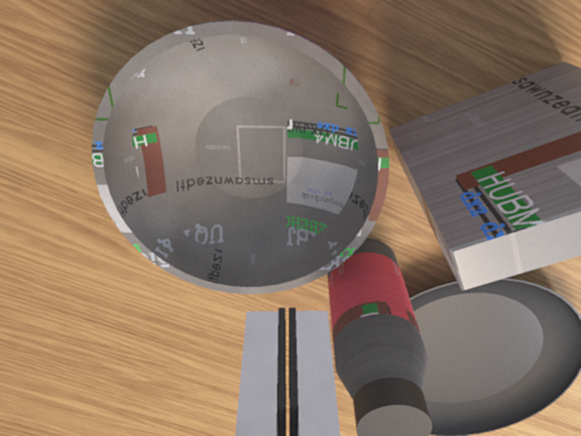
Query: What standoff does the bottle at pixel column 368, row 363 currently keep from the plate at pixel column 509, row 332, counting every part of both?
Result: approximately 5 mm
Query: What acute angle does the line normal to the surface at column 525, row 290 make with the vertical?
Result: approximately 27 degrees
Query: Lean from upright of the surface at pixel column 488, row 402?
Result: approximately 69 degrees
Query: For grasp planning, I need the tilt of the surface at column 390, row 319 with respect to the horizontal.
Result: approximately 90 degrees
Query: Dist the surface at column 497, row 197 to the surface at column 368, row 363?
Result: approximately 88 mm
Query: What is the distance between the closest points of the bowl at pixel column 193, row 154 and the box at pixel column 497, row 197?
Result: approximately 6 mm
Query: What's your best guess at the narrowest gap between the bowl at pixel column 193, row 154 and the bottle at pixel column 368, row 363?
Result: approximately 13 mm
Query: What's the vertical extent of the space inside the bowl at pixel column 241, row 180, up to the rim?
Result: approximately 36 mm
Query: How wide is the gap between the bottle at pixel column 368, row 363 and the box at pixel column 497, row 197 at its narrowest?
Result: approximately 51 mm
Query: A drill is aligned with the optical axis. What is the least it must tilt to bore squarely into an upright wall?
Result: approximately 59 degrees
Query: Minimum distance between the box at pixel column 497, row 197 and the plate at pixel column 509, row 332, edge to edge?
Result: approximately 78 mm
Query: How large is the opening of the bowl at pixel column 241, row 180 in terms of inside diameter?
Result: approximately 122 mm
